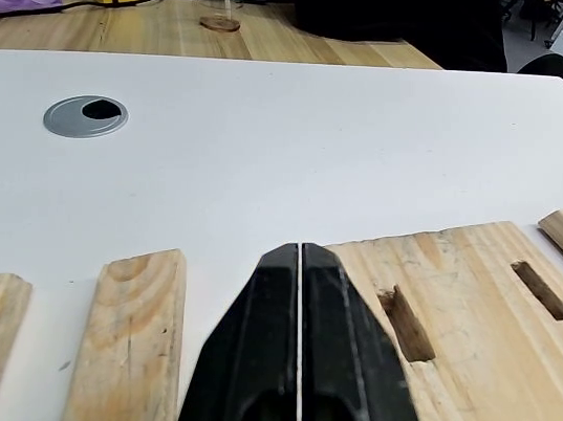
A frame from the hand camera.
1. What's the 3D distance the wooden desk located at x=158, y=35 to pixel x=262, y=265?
I'd say 47.9 cm.
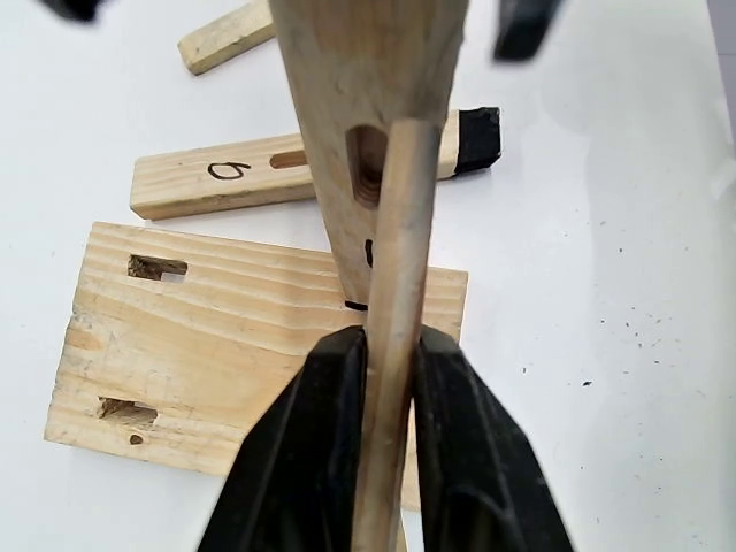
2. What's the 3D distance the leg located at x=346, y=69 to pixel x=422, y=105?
I'd say 1.7 cm.
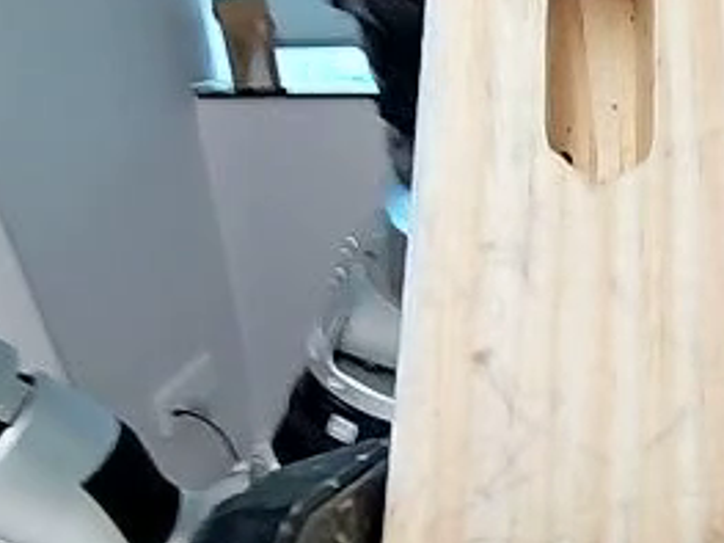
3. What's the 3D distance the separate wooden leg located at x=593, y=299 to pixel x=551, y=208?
I'd say 1.1 cm.
